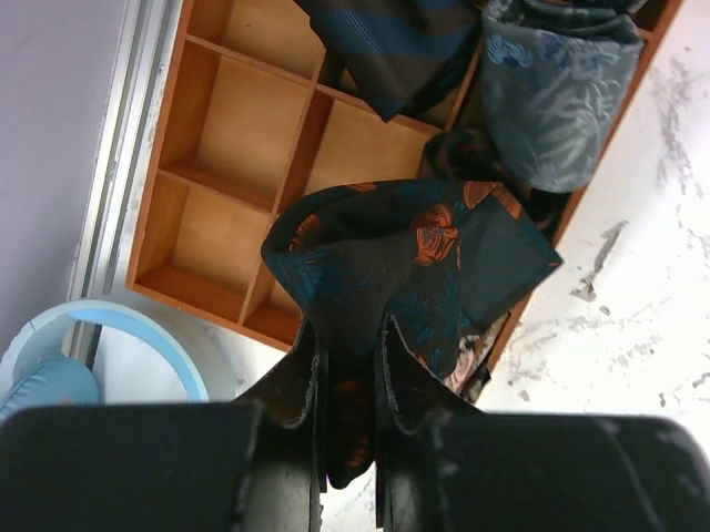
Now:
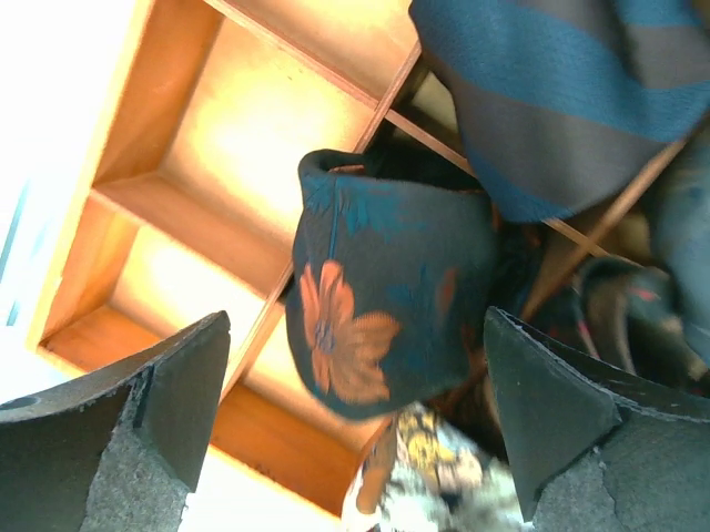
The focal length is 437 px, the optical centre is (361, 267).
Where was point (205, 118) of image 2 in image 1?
[217, 122]
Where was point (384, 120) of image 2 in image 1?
[315, 89]
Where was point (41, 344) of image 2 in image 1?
[136, 281]
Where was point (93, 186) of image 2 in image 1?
[159, 166]
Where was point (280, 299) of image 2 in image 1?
[279, 213]
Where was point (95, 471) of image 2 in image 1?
on the gripper
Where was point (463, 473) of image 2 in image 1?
hidden
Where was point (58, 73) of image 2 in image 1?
[121, 119]
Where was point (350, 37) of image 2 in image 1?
[294, 55]
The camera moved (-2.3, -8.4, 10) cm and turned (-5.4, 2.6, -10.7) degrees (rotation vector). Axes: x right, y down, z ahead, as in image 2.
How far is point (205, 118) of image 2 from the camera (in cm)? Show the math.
In image 1: (217, 122)
Lens distortion: small
With the camera's turn undone = (217, 122) rotated by (5.4, -2.6, 10.7) degrees = (224, 44)
Disparity in y = 44 - 118 = -74 px
Pixels from centre = 44 - 267 = -223 px
Depth = (focal length * move down - pixels from centre * move ahead) / disparity = (437 * (-8.4) - (-223) * 10) / (-74) = (-3670.8 - (-2230)) / (-74) = -1440.8 / (-74) = 19.5 cm
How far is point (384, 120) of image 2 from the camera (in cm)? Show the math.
In image 1: (315, 89)
Lens distortion: small
With the camera's turn undone = (315, 89) rotated by (5.4, -2.6, 10.7) degrees = (332, 31)
Disparity in y = 31 - 120 = -89 px
Pixels from centre = 31 - 267 = -236 px
Depth = (focal length * move down - pixels from centre * move ahead) / disparity = (437 * (-8.4) - (-236) * 10) / (-89) = (-3670.8 - (-2360)) / (-89) = -1310.8 / (-89) = 14.7 cm
